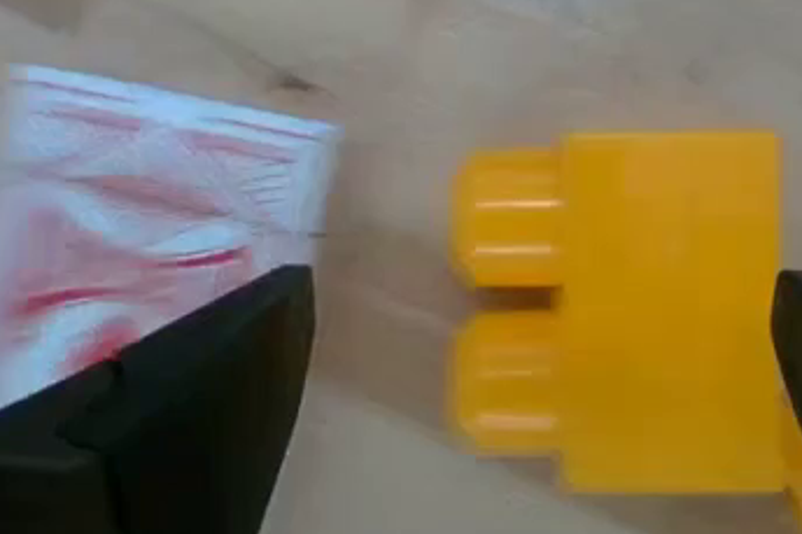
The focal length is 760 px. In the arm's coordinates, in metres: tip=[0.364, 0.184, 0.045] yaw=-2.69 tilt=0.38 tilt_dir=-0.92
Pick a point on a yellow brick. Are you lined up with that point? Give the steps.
Yellow brick: at (628, 318)
Spot straight below the gripper: (544, 269)
Error right in the picture ≈ 0.014 m
Error up in the picture ≈ -0.008 m
Picture right, in the arm's axes = (cos(yaw), sin(yaw)) = (cos(-2.69), sin(-2.69)) = (-0.900, -0.436)
Picture up, in the arm's axes = (-sin(yaw), cos(yaw)) = (0.436, -0.900)
Move = error right × picture right + error up × picture up = 0.014 × (-0.900, -0.436) + (-0.008) × (0.436, -0.900) = (-0.016, 0.001) m
Goal = tip + move = (0.364, 0.184) + (-0.016, 0.001) = (0.348, 0.185) m
Distance to move = √((-0.016)² + 0.001²) = 0.016 m
Lined up (within 0.02 m)? 0.016 < 0.02, so yes
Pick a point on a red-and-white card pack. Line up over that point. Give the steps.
Red-and-white card pack: at (150, 234)
Spot straight below the gripper: (544, 269)
Error right in the picture ≈ -0.077 m
Error up in the picture ≈ 0.005 m
Picture right, in the arm's axes = (cos(yaw), sin(yaw)) = (cos(-2.69), sin(-2.69)) = (-0.900, -0.436)
Picture up, in the arm's axes = (-sin(yaw), cos(yaw)) = (0.436, -0.900)
Move = error right × picture right + error up × picture up = -0.077 × (-0.900, -0.436) + 0.005 × (0.436, -0.900) = (0.071, 0.029) m
Goal = tip + move = (0.364, 0.184) + (0.071, 0.029) = (0.435, 0.213) m
Distance to move = √(0.071² + 0.029²) = 0.077 m
Lined up already (within 0.02 m)? 0.077 ≥ 0.02, so no
